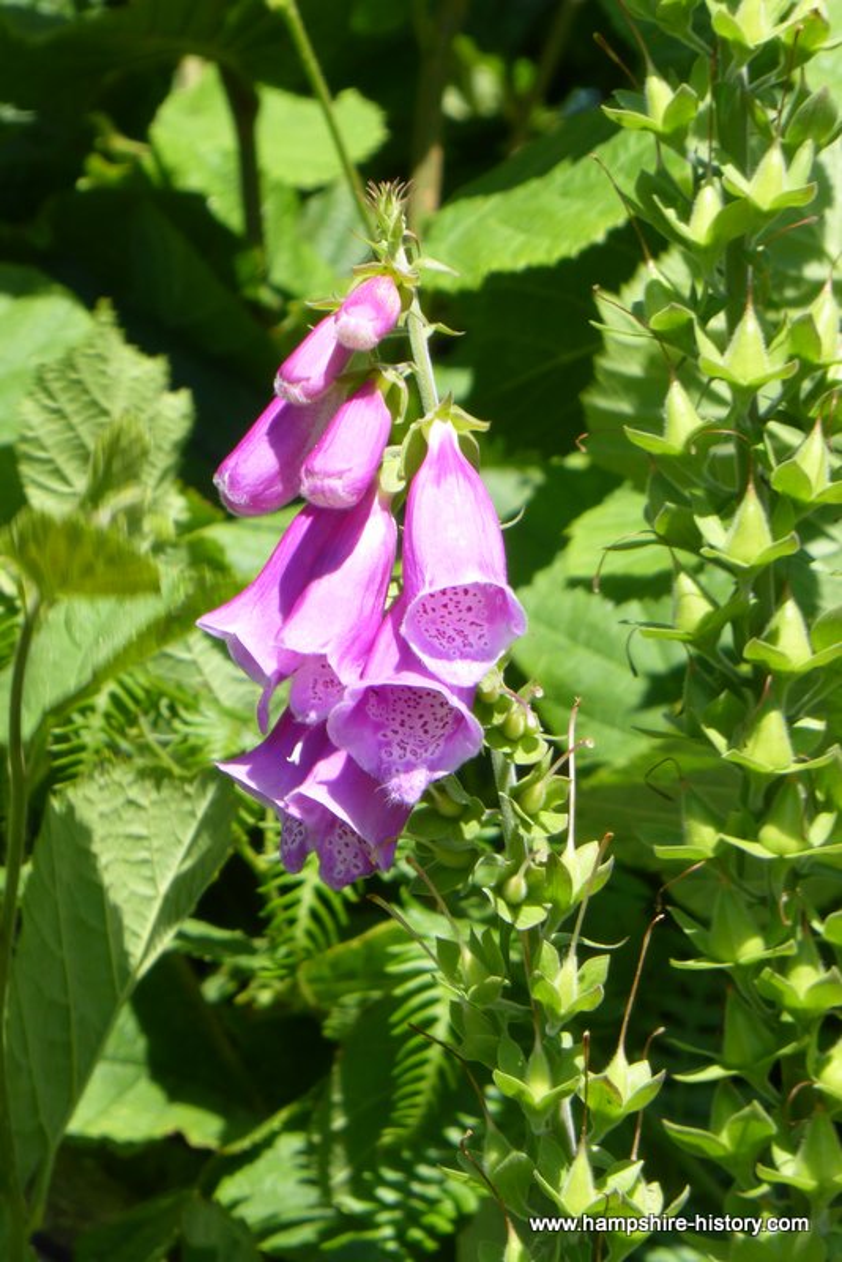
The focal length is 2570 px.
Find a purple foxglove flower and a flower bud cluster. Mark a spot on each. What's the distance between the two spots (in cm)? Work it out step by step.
Purple foxglove flower: pixel (454, 567), depth ≈ 46.4 cm
Flower bud cluster: pixel (346, 608), depth ≈ 47.6 cm
Difference across the image ≈ 2.1 cm
Depth difference = 47.6 - 46.4 = 1.2 cm
Total distance = √(difference across the image² + depth difference²) = √(2.1² + 1.2²) = 2.4 cm
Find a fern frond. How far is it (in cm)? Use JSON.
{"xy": [418, 1043], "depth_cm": 63.7}
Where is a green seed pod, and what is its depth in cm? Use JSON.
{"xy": [784, 822], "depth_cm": 46.4}
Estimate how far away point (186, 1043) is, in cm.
68.6
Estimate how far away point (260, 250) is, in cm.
86.2
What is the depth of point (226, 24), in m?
0.83
